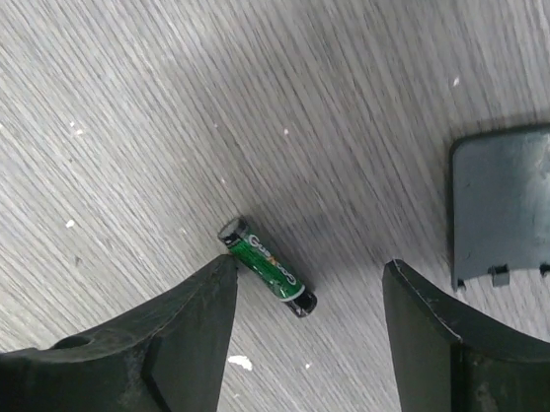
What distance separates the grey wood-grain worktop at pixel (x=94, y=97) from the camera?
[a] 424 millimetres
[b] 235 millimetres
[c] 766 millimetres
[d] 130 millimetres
[d]
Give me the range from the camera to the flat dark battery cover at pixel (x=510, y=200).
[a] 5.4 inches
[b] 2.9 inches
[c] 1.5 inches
[a]
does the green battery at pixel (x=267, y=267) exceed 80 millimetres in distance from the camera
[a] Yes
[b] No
[a]
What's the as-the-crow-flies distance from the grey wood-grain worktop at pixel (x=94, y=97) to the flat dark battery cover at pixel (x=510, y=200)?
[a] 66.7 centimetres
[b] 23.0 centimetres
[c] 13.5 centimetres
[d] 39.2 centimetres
[c]
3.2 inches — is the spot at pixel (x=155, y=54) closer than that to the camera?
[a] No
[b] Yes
[a]
